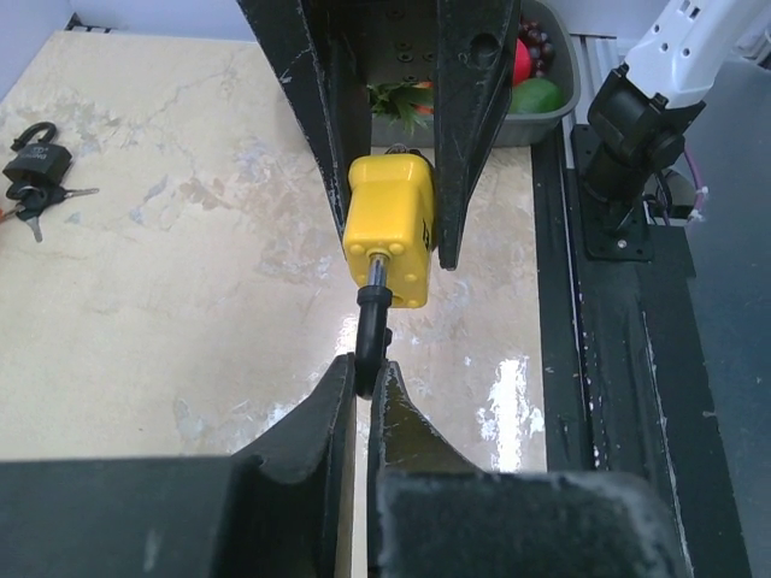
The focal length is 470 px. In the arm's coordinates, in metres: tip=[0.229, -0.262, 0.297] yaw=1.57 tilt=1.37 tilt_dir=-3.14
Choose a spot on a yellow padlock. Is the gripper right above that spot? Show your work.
Yellow padlock: at (389, 223)
Going straight down, the gripper lands at: (367, 370)
Offset right in the image ≈ 0.009 m
Offset up in the image ≈ 0.038 m
Image right, in the arm's axes = (cos(yaw), sin(yaw)) = (cos(1.57), sin(1.57)) = (0.001, 1.000)
Image up, in the arm's axes = (-sin(yaw), cos(yaw)) = (-1.000, 0.001)
Move = offset right × image right + offset up × image up = 0.009 × (0.001, 1.000) + 0.038 × (-1.000, 0.001) = (-0.038, 0.009) m
Goal = tip + move = (0.229, -0.262) + (-0.038, 0.009) = (0.191, -0.253) m
Distance to move = √((-0.038)² + 0.009²) = 0.039 m
Lined up (within 0.02 m)? 0.039 ≥ 0.02, so no
